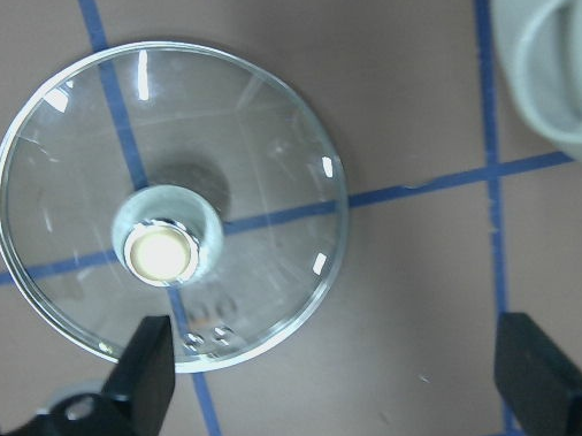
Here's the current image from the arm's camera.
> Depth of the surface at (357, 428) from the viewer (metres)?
0.446
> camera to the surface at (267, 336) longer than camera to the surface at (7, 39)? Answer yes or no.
yes
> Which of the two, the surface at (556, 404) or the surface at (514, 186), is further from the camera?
surface at (514, 186)
